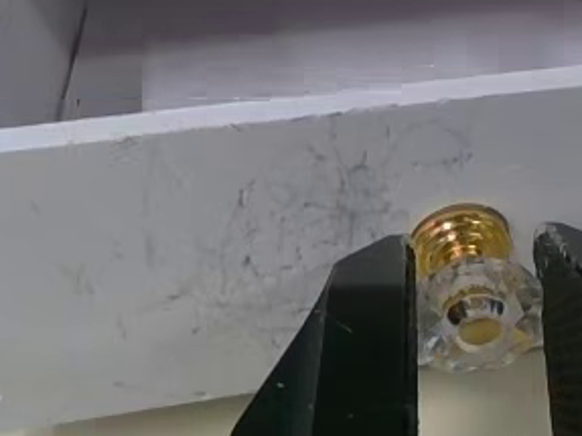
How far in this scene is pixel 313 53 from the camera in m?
0.188

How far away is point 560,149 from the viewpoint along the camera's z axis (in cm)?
9.7

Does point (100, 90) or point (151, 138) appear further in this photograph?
point (100, 90)

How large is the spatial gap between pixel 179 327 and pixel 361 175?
3.3 cm

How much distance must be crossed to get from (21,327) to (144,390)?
1.9 centimetres

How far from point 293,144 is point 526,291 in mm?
33

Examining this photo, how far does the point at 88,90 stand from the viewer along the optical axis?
0.568ft

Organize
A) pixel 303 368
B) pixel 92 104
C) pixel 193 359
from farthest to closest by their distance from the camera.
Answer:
pixel 92 104 → pixel 193 359 → pixel 303 368

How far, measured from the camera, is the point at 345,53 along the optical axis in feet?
0.612

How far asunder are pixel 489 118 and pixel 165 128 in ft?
0.124

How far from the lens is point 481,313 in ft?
0.303

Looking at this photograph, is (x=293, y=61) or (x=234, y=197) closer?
(x=234, y=197)

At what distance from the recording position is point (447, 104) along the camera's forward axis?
0.092 meters

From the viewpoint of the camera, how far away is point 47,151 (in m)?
0.093

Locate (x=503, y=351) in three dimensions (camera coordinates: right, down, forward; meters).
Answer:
(0.026, 0.016, 0.096)

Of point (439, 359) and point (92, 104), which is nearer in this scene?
point (439, 359)

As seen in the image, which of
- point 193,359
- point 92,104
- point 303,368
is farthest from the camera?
point 92,104

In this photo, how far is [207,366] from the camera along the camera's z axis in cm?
11.5

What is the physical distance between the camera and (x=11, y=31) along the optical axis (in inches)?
5.71

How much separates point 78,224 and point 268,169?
0.024 metres

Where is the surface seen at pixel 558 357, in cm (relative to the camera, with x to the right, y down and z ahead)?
(2.9, 1.5, 8.6)

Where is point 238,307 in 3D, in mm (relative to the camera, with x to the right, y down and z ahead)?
(-7, 12, 109)

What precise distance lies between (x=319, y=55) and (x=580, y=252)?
11.3cm
